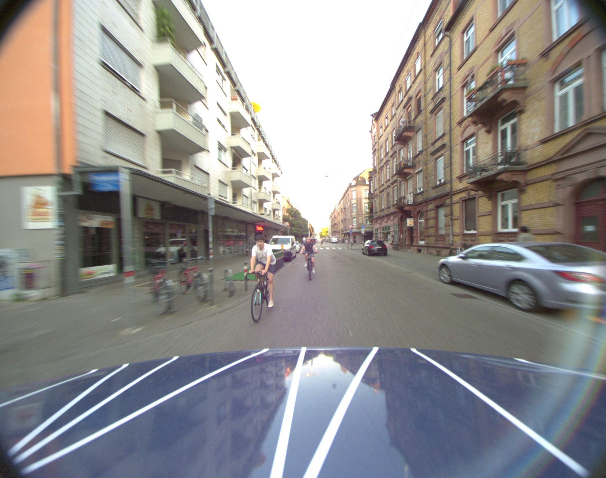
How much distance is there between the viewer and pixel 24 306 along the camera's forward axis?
5.73m

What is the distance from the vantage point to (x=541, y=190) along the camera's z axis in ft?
28.4

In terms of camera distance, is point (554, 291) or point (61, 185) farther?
point (61, 185)

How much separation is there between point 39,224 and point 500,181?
16673 millimetres

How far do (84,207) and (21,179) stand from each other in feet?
4.66

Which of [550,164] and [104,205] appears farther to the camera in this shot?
[550,164]

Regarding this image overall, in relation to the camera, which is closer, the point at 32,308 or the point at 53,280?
the point at 32,308

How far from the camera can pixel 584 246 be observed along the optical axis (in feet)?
25.5

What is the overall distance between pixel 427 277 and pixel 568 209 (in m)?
5.27

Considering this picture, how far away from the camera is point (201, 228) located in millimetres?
13367

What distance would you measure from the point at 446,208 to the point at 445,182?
6.18 feet

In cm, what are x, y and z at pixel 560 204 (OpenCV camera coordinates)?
(958, -139, 794)

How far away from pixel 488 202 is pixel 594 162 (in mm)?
4370

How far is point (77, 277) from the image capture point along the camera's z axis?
6.43m

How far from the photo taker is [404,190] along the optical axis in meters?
22.0

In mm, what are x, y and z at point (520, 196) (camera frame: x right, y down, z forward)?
(9629, -2016, 9485)

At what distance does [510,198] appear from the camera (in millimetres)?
10828

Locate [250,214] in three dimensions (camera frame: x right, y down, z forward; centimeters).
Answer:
(-422, -209, 1663)

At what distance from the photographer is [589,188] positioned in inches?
288

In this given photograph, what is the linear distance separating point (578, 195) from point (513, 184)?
1.98 meters

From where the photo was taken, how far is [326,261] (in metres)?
16.3

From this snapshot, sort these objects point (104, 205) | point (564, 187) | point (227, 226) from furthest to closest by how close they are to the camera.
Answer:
point (227, 226)
point (564, 187)
point (104, 205)

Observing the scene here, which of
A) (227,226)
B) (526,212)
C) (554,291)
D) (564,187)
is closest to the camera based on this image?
(554,291)
